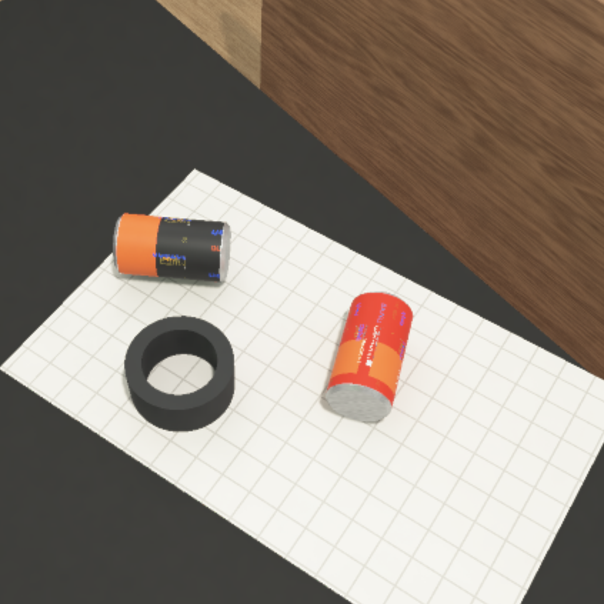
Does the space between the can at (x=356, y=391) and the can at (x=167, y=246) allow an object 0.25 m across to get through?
no
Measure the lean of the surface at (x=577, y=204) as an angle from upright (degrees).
0
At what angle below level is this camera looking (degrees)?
54
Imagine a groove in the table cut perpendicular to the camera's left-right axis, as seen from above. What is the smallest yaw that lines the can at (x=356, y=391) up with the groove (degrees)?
10
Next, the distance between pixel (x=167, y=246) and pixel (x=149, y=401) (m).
0.18
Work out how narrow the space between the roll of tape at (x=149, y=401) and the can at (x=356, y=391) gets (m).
0.09
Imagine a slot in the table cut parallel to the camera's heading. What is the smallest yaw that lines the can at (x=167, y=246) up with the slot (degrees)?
89
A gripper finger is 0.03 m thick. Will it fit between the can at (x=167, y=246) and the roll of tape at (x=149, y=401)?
yes
